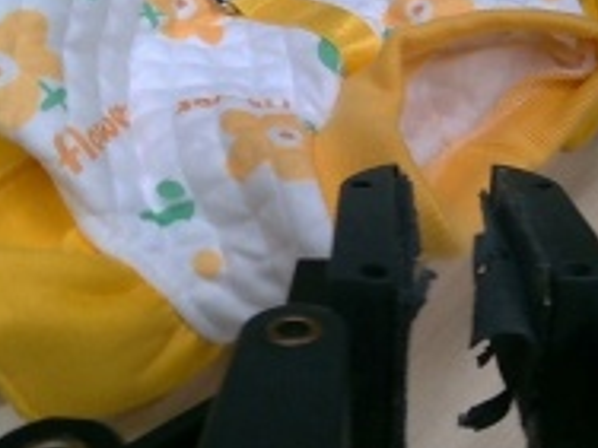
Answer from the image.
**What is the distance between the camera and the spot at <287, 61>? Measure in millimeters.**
Somewhere near 190 mm.

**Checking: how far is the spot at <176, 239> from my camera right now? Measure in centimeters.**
15.7 cm or so.

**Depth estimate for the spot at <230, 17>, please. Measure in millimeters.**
About 211 mm from the camera.

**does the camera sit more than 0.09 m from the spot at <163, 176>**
yes

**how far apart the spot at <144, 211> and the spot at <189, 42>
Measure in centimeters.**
Estimated: 6.4 cm.

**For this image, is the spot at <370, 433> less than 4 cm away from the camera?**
no

